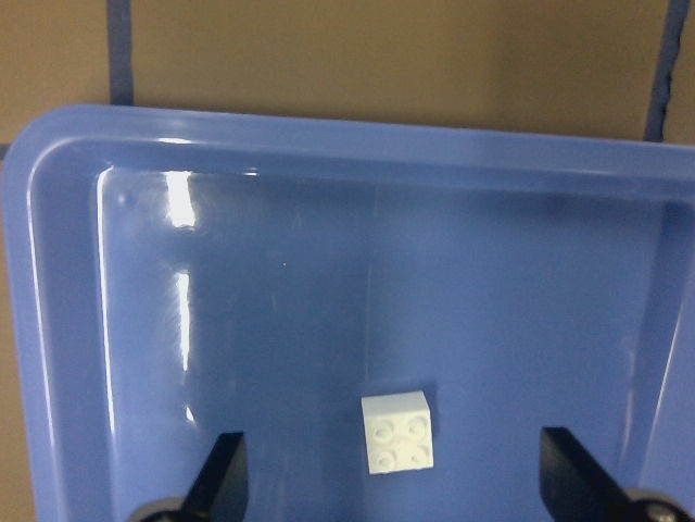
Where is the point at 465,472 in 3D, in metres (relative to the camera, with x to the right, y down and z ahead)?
(0.061, 0.111, 0.267)

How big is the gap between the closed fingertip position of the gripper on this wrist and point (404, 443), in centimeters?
8.3

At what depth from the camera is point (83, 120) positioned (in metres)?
0.188

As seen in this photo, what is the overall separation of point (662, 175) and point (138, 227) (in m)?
0.227

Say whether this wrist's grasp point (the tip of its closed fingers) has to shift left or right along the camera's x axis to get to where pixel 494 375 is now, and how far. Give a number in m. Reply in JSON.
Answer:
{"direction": "right", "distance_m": 0.060}

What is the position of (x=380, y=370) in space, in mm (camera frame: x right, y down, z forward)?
(15, 53, 251)

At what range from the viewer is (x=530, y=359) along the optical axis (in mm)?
253

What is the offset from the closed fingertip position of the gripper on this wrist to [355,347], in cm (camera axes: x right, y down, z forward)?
(-1.0, -1.6, 8.7)

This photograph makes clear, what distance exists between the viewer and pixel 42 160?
0.192m

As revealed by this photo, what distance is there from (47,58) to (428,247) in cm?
18.4

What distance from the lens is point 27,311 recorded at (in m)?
0.207

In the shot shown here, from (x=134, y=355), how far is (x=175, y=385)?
25 mm

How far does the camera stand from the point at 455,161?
0.655ft

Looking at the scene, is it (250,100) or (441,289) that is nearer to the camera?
(250,100)

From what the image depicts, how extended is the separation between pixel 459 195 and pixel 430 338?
71 mm

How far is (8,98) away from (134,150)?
0.215 feet

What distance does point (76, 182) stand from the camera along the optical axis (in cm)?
21.1

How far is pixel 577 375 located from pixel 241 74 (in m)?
0.217

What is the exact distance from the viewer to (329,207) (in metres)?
0.230

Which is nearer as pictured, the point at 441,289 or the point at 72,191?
the point at 72,191

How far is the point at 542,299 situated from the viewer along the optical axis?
0.246 m

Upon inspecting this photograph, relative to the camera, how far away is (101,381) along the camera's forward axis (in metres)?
0.245

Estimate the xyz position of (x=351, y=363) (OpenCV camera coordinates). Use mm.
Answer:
(0, 50, 249)

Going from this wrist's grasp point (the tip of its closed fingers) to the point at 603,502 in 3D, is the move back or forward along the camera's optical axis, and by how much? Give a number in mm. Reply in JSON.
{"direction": "back", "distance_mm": 50}
